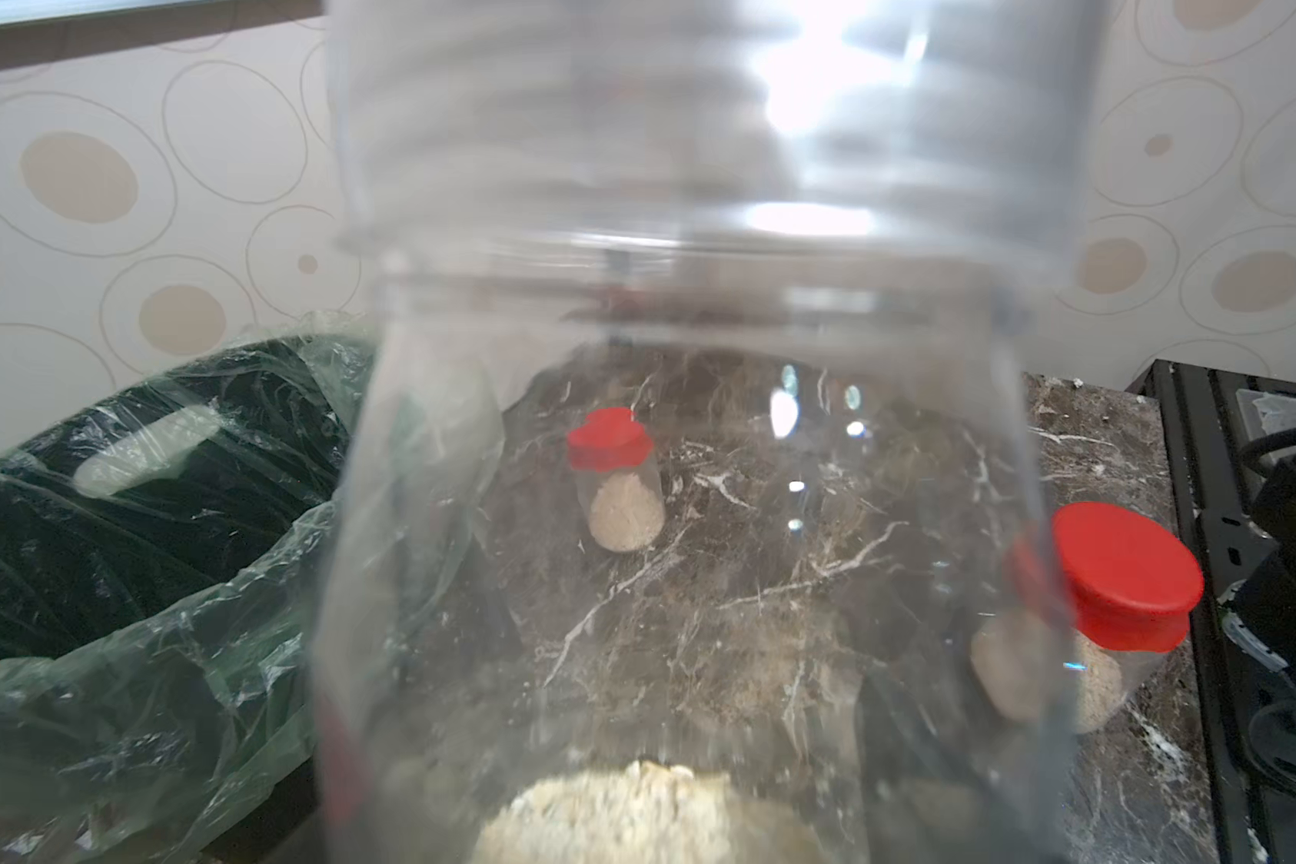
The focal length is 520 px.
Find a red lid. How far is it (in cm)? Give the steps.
Position in the image: (1133, 573)
Edge pixels: (1070, 590), (1195, 558)
Apparent size = √((1195 − 1070)² + (590 − 558)²) = 129 px
Real size ≈ 6.4 cm
Distance = focal length × real size / apparent size = 520 × 6.4 / 129 = 25.8 cm
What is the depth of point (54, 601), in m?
0.243
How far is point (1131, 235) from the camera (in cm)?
52.6
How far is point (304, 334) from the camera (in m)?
0.281
